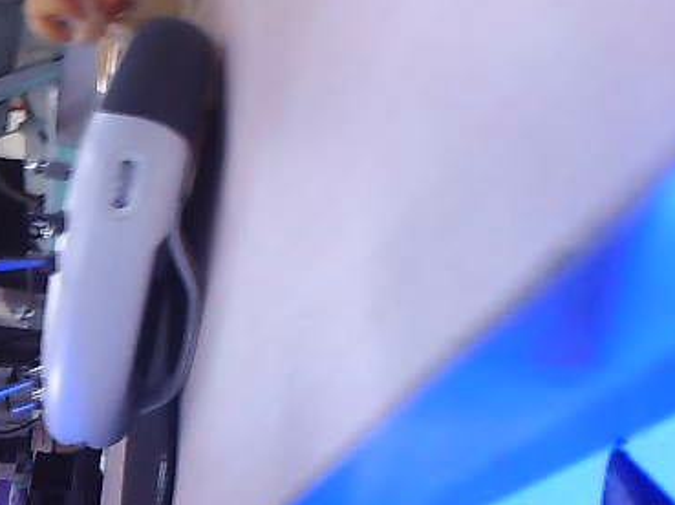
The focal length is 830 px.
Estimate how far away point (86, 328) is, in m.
0.328
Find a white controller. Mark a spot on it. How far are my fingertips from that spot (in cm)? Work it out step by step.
Where the fingertips would meet: at (274, 460), depth ≈ 9.6 cm
White controller: at (125, 202), depth ≈ 31.3 cm
Forward = object depth - fingertip depth = 31.3 - 9.6 = 21.7 cm
Right of the fingertips ≈ -7.6 cm
Down from the fingertips ≈ -1.2 cm
Distance = sqrt(forward^2 + right^2 + down^2) = sqrt(21.7^2 + (-7.6)^2 + (-1.2)^2) = 23.0 cm
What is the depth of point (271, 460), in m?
0.180
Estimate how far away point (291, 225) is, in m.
0.193
